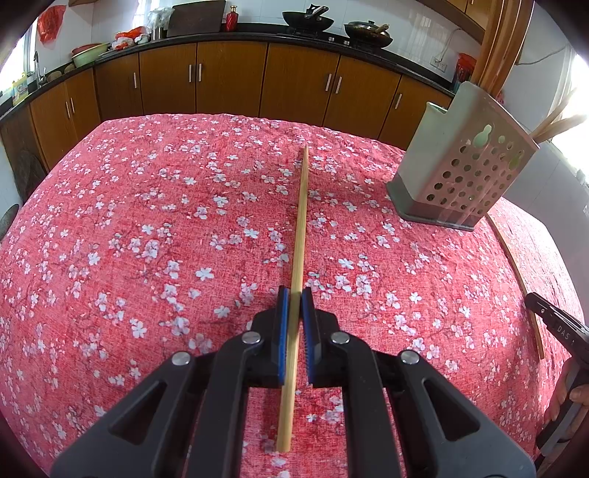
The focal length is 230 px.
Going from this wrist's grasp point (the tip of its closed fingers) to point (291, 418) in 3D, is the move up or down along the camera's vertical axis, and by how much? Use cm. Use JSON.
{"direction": "down", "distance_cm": 5.1}

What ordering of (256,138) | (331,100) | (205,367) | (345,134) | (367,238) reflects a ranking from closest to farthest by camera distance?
(205,367), (367,238), (256,138), (345,134), (331,100)

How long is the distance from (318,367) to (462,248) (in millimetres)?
210

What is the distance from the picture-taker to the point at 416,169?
17.4 cm

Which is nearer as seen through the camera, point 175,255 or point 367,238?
point 175,255

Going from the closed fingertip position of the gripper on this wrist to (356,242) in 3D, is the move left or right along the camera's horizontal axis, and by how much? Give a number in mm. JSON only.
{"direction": "right", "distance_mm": 47}

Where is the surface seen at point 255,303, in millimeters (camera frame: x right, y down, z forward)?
(-21, 35, 122)

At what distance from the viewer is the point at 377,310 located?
13.2cm

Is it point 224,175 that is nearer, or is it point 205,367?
point 205,367

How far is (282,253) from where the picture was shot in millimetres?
146

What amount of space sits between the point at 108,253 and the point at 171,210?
2.32 inches

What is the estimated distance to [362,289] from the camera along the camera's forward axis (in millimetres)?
140

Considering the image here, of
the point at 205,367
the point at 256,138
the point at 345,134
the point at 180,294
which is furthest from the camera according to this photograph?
the point at 345,134

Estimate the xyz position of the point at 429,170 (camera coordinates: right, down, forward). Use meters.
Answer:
(0.112, -0.058, 0.157)

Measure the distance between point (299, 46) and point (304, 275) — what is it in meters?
1.197

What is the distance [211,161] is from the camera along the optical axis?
197 millimetres

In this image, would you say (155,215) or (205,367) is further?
(155,215)

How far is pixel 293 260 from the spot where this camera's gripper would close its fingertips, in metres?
0.025

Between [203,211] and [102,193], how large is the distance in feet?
0.367

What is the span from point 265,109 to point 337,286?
1.238 m

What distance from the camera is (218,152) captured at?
8.16 inches

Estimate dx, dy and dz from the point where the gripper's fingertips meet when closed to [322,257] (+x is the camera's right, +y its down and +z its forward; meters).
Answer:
(0.020, -0.023, 0.020)

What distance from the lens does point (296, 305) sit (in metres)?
0.120

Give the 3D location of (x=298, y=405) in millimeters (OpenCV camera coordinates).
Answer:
(2, 82, 91)

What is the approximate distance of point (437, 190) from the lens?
16.9 centimetres

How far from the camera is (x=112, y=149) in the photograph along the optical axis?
0.627 feet

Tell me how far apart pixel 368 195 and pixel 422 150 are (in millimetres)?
69
